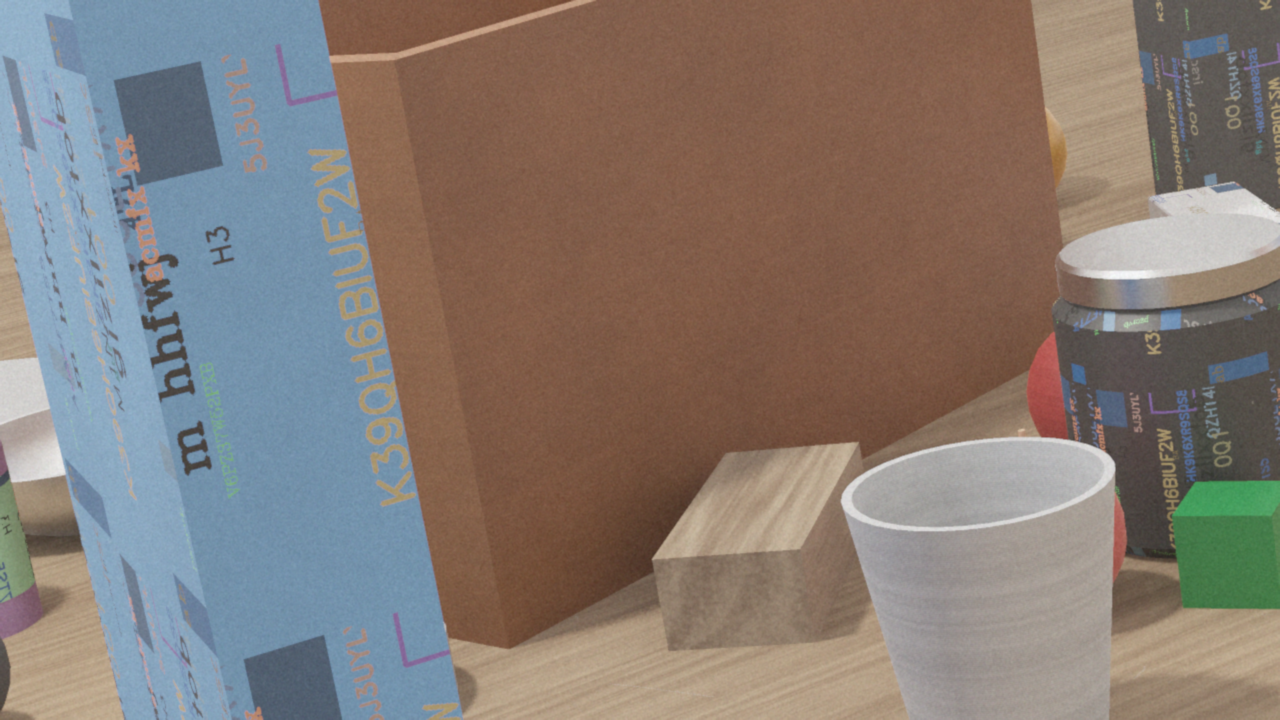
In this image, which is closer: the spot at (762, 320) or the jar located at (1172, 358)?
The jar located at (1172, 358)

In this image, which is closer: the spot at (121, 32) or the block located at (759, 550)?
The spot at (121, 32)

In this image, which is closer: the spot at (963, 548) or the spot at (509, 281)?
The spot at (963, 548)

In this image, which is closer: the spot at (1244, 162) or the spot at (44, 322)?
The spot at (44, 322)

